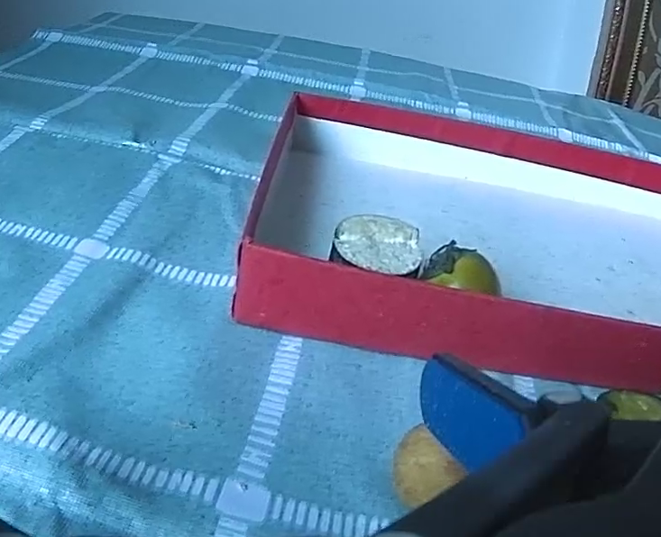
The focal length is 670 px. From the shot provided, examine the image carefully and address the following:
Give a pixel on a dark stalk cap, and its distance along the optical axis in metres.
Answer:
(445, 258), 0.243 metres

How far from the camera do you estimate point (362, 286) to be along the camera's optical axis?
230 mm

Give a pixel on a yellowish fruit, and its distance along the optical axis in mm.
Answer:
(420, 467), 175 mm

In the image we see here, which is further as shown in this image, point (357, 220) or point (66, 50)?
point (66, 50)

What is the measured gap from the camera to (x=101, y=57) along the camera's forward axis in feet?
1.72

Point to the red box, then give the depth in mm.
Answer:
(491,334), 237 mm

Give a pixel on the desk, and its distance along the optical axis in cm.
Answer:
(4, 236), 26.2 cm

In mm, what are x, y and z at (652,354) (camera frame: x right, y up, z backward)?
(124, -35, -234)

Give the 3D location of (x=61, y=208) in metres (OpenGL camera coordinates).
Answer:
(-0.123, 0.027, -0.292)

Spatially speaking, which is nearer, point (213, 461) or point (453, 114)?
point (213, 461)

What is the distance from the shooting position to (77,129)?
1.223ft

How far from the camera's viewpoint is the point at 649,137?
2.005ft

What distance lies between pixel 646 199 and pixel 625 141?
203mm

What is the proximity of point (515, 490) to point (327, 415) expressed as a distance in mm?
138

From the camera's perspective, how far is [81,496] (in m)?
0.16

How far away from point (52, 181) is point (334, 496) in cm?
21.6

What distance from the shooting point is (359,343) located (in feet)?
0.80

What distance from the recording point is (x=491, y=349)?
0.791 feet

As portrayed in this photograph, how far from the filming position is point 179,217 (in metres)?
0.31

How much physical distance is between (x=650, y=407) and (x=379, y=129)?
247 mm

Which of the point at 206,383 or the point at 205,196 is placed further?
the point at 205,196
